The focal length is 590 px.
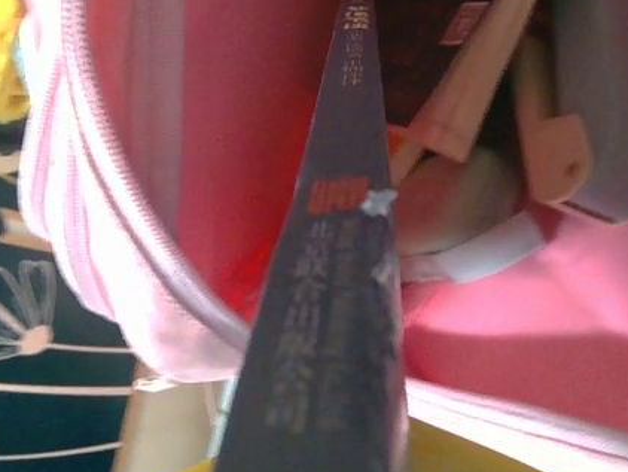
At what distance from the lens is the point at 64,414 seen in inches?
30.56

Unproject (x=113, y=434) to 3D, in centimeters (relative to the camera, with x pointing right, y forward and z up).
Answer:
(-26.8, 79.9, -26.6)

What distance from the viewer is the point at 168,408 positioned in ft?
2.715

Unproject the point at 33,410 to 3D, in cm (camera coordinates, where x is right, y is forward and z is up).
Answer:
(-35.6, 76.0, -22.1)

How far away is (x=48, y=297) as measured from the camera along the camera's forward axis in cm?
78.5

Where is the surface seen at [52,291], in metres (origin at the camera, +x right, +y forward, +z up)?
(-0.343, 0.787, -0.072)

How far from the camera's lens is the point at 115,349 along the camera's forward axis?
0.810 m

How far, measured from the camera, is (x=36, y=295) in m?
0.779

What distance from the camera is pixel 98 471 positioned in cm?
78.7

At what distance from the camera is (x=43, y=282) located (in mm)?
785

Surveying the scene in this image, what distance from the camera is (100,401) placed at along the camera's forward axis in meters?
0.796

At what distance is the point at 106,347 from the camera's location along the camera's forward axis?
80.6cm

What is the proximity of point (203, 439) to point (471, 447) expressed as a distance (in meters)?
0.826
